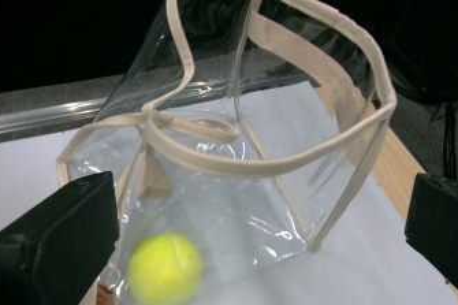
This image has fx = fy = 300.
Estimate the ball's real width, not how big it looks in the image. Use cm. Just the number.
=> 7
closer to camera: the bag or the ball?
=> ball
